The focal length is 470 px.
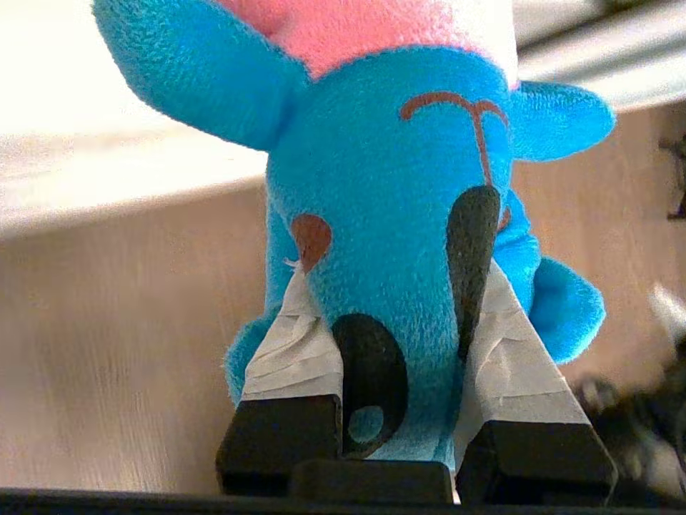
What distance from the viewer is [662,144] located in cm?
185.9

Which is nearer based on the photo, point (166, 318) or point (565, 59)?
point (565, 59)

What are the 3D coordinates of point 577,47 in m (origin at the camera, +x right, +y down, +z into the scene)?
(0.283, -0.252, 0.547)

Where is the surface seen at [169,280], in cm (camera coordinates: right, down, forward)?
(-29.0, 3.8, 78.0)

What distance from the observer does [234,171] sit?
0.779m

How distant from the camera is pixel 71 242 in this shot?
700mm

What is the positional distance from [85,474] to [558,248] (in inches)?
54.04

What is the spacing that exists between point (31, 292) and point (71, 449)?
242 mm

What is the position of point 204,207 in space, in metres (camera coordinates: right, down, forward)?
(-0.242, -0.088, 0.815)

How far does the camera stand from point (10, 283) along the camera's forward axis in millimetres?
655

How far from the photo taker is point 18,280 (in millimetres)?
662

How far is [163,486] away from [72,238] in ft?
1.395

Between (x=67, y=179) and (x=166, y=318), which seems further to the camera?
(x=166, y=318)

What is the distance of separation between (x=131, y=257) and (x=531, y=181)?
3.772 ft

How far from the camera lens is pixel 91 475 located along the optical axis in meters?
0.700

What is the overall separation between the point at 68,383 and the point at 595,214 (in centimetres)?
162.0

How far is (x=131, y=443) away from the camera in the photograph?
0.733 metres

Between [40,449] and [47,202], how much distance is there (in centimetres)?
36.2

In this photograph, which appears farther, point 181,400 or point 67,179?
point 181,400

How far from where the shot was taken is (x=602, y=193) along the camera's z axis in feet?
5.324

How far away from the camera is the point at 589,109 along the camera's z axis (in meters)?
0.137
